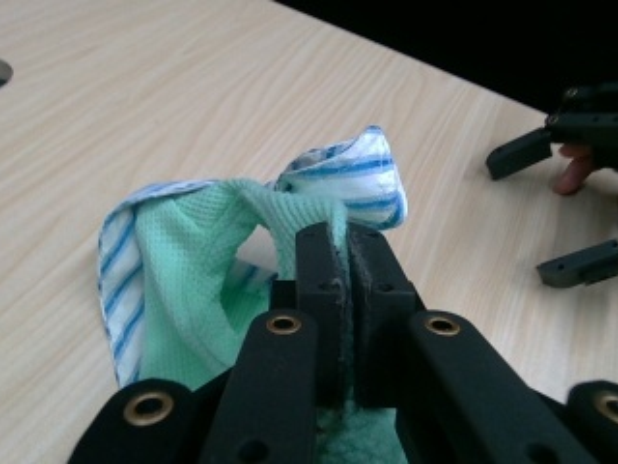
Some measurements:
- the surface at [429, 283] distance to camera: 0.23 metres
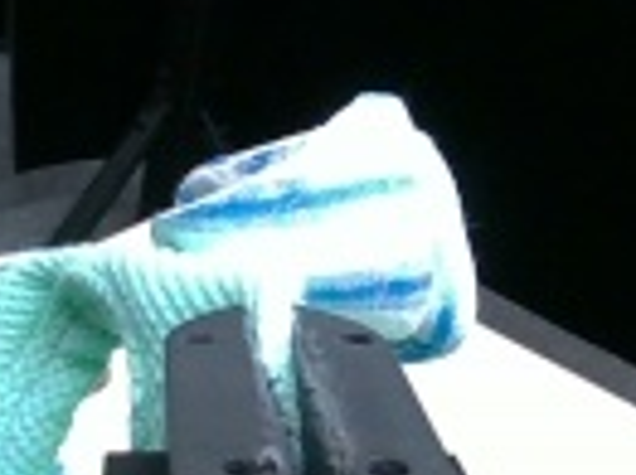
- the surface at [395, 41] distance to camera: 1.55 metres
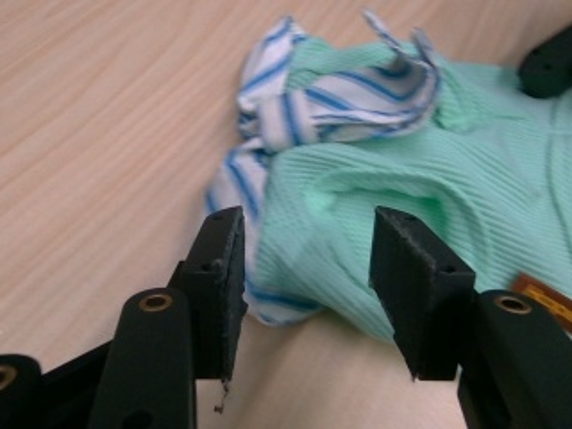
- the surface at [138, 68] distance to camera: 0.19 metres
